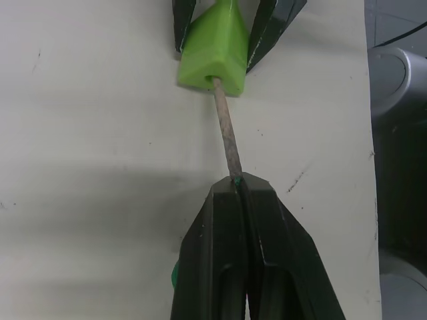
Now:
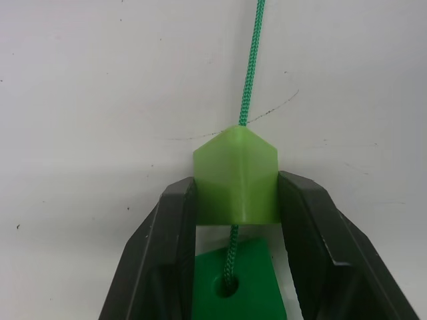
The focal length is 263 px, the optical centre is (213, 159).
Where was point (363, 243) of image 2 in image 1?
on the gripper
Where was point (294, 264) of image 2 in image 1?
on the gripper
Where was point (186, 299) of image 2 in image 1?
on the gripper
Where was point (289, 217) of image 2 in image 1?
on the gripper
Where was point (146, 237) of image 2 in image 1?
on the gripper
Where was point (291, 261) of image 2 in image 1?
on the gripper
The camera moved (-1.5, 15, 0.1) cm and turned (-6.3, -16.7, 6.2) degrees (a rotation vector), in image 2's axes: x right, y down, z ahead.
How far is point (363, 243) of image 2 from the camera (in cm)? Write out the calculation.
Same point in image 1: it moves with the camera, so can't triangulate
Estimated depth: about 6.2 cm
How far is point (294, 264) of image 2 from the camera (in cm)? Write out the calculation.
Same point in image 1: it moves with the camera, so can't triangulate
Estimated depth: about 7.8 cm
